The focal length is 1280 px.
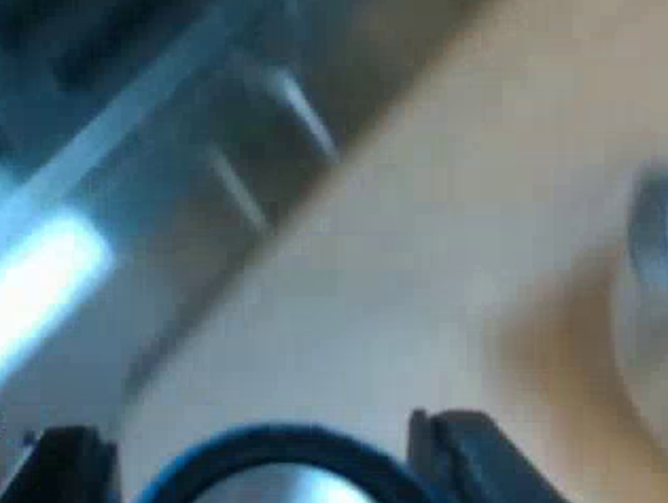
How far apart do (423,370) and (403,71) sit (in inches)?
2.19

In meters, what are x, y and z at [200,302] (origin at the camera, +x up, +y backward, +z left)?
(-0.010, -0.248, 0.026)

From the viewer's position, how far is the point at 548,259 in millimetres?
250

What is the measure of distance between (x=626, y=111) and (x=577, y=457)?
73 millimetres

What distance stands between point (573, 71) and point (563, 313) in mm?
55

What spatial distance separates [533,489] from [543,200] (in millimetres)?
158

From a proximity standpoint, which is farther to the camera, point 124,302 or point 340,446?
point 124,302

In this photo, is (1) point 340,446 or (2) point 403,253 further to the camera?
(2) point 403,253

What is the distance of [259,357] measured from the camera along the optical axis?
0.797 feet

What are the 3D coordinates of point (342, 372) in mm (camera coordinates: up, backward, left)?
(-23, -241, -2)

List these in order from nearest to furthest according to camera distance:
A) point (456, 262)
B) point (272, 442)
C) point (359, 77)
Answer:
point (272, 442) < point (359, 77) < point (456, 262)

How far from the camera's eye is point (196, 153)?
205 millimetres

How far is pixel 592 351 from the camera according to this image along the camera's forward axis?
0.792ft

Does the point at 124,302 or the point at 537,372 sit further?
the point at 537,372

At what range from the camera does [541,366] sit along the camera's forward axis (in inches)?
9.46

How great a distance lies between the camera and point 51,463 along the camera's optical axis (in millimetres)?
106

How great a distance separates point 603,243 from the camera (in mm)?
251

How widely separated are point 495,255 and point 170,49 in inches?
3.11

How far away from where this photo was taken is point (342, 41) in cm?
21.8

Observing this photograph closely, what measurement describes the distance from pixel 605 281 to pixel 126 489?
97 millimetres

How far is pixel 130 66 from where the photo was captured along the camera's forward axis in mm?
207

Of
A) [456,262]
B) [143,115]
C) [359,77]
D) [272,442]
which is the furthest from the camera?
[456,262]

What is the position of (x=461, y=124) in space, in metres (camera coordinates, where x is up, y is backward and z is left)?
(0.026, -0.264, -0.026)
